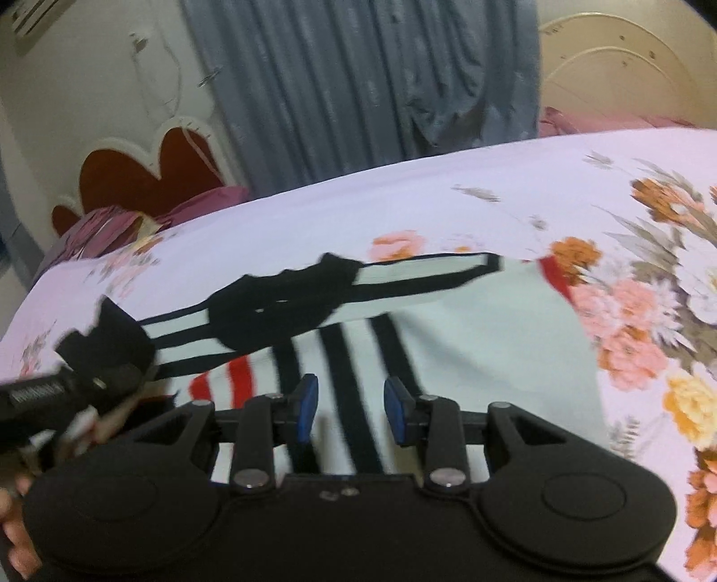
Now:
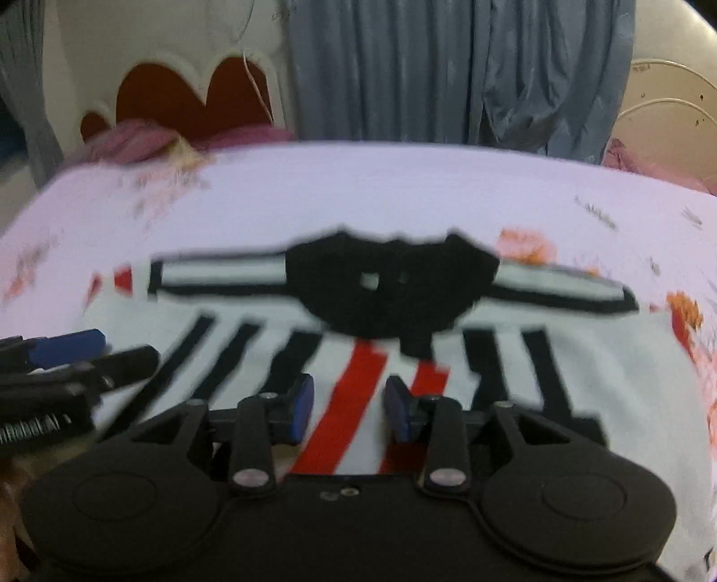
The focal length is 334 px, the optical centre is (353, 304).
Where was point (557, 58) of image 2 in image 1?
[466, 49]
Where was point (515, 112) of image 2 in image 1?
[442, 113]
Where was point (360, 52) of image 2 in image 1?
[285, 97]
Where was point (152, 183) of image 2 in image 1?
[117, 266]
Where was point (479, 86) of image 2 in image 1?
[401, 98]
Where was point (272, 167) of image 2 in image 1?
[204, 235]
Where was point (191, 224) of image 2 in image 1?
[148, 296]
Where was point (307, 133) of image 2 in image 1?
[257, 184]
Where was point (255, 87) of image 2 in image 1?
[199, 153]
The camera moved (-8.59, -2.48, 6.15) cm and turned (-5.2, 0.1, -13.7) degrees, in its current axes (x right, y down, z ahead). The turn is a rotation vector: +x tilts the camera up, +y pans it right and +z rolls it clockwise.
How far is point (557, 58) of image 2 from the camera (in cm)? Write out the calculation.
Match in image 1: (466, 49)
Lens distortion: too large to triangulate
Depth ≈ 78.7 cm
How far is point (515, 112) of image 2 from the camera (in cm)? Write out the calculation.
Match in image 1: (442, 113)
Lens distortion: too large to triangulate
Depth ≈ 103.3 cm
